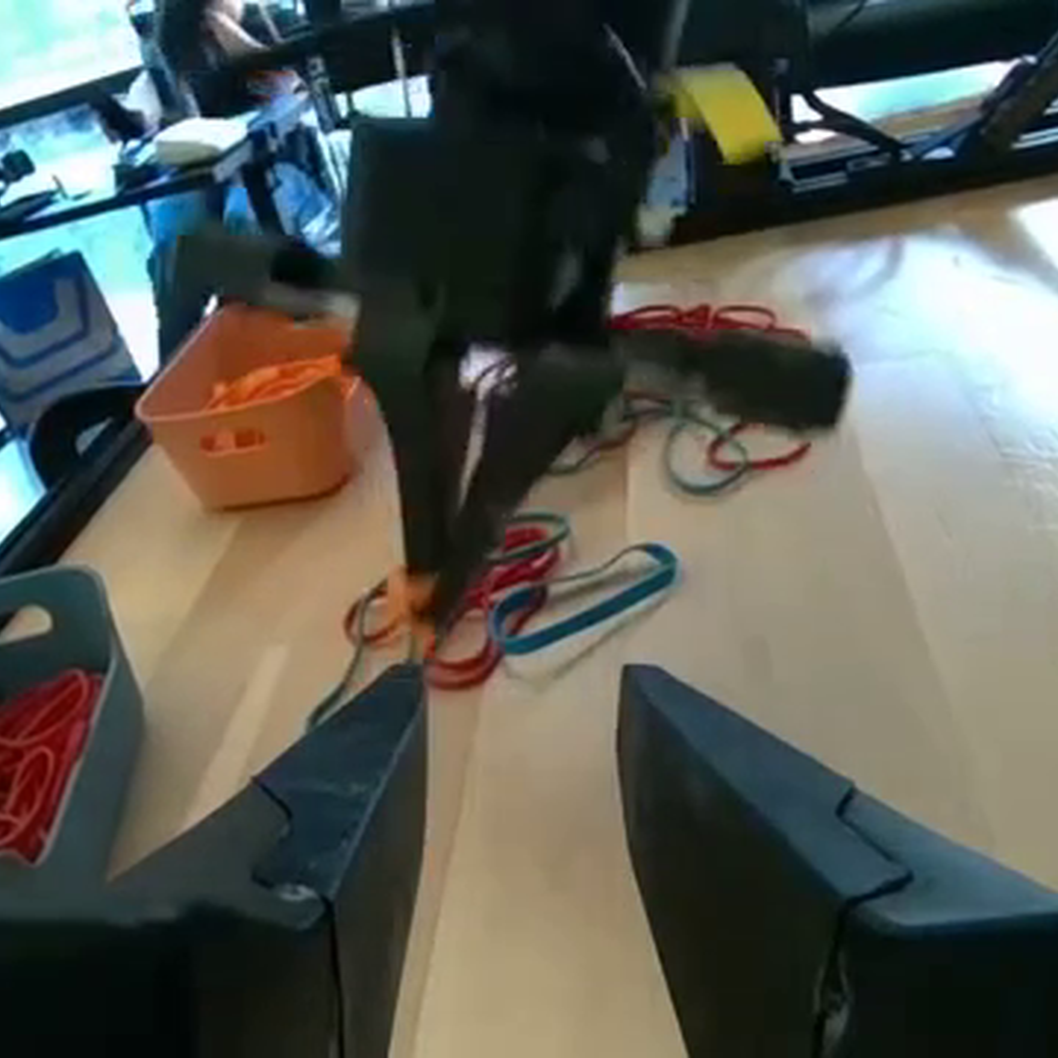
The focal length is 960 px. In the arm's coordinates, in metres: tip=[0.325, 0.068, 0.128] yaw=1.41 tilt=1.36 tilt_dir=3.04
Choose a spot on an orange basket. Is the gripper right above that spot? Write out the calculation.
Orange basket: at (268, 445)
Where the gripper would land: below the image
Error right in the image ≈ -0.123 m
Error up in the image ≈ 0.317 m
Image right, in the arm's axes = (cos(yaw), sin(yaw)) = (cos(1.41), sin(1.41)) = (0.160, 0.987)
Image up, in the arm's axes = (-sin(yaw), cos(yaw)) = (-0.987, 0.160)
Move = error right × image right + error up × image up = -0.123 × (0.160, 0.987) + 0.317 × (-0.987, 0.160) = (-0.333, -0.071) m
Target = tip + move = (0.325, 0.068) + (-0.333, -0.071) = (-0.008, -0.003) m
Length of the move = √((-0.333)² + (-0.071)²) = 0.340 m
Lined up (within 0.02 m)? 0.340 ≥ 0.02, so no
